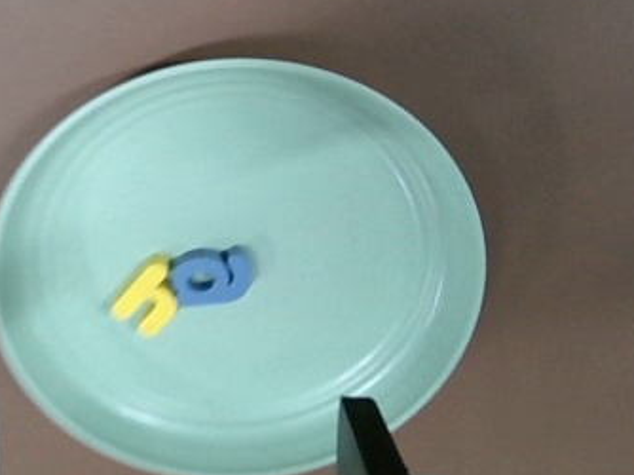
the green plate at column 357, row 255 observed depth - 0.313 m
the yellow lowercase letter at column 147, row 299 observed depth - 0.317 m
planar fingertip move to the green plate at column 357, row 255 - 0.072 m right, 0.012 m up
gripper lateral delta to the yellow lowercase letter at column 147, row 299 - 0.018 m left
